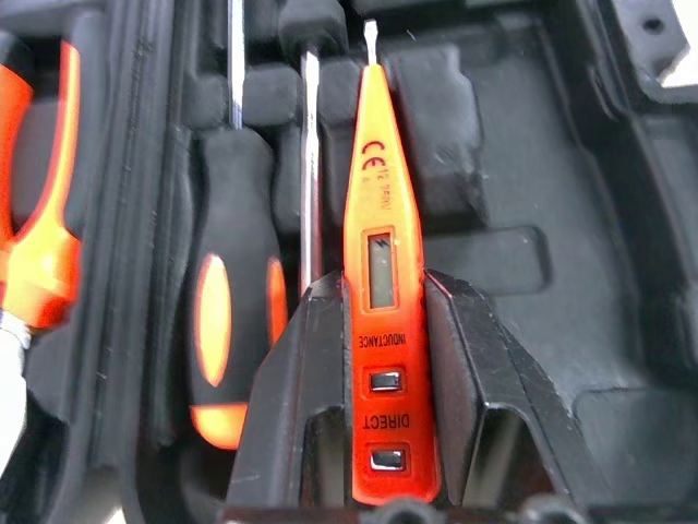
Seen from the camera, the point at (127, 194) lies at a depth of 4.2 inches.
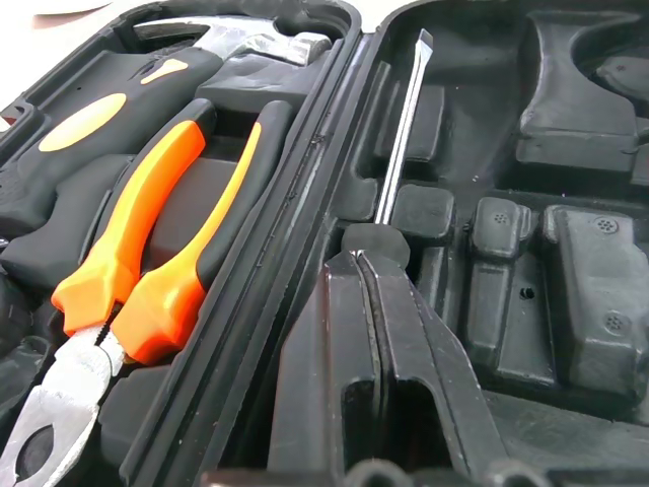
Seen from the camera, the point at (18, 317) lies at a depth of 4.6 inches.
